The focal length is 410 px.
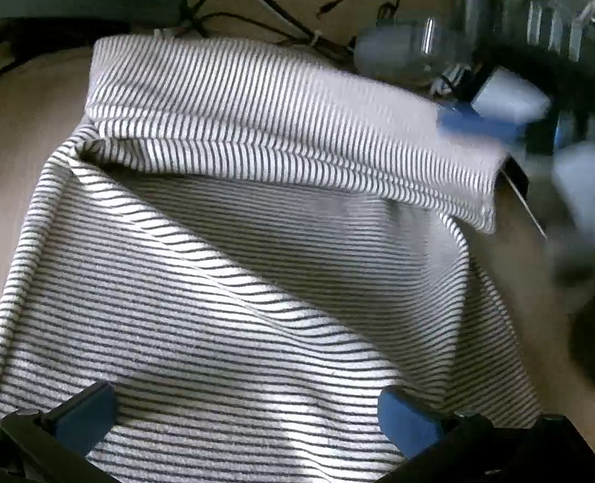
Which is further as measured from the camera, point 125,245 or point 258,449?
point 125,245

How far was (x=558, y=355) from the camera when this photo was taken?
275 mm

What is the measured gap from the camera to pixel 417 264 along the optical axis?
0.241m

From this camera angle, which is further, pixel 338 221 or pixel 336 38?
pixel 336 38

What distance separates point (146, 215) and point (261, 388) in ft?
0.302

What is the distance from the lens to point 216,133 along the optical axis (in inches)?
8.22

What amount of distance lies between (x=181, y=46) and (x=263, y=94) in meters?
0.057

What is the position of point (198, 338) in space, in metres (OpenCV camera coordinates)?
(-0.040, 0.039, 0.157)

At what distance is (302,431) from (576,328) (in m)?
0.309

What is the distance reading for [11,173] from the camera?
18.6 centimetres

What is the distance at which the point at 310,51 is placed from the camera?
38.7cm

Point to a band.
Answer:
[278,116]

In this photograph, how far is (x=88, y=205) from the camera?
17.7cm

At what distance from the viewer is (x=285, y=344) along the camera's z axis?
16.1cm

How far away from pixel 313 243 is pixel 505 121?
0.141 m

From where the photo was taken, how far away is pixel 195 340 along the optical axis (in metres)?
0.156

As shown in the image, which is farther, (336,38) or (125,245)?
(336,38)

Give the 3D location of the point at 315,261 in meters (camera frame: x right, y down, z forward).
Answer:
(0.009, 0.010, 0.211)
